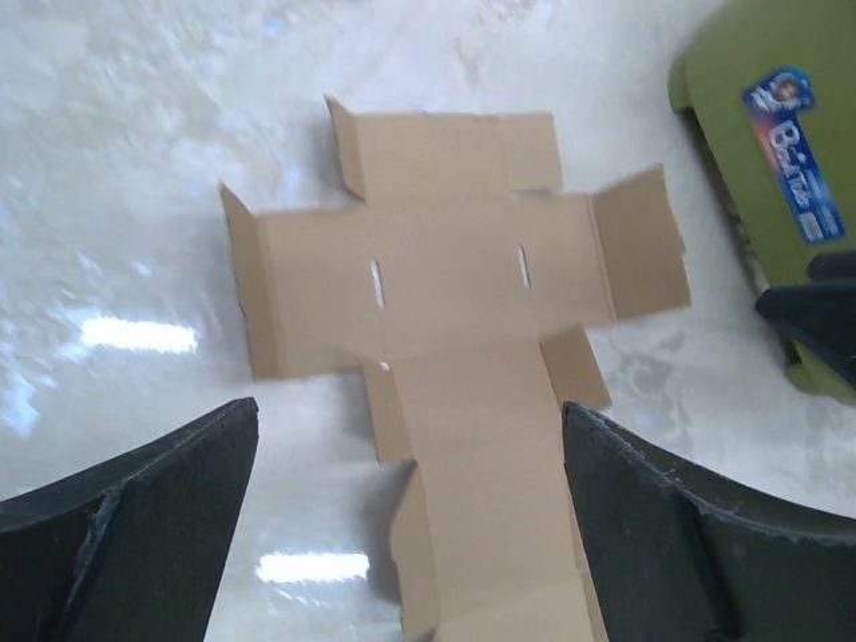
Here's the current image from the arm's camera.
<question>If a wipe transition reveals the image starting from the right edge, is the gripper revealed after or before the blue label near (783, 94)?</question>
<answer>After.</answer>
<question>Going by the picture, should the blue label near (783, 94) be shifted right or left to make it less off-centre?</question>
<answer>Left.</answer>
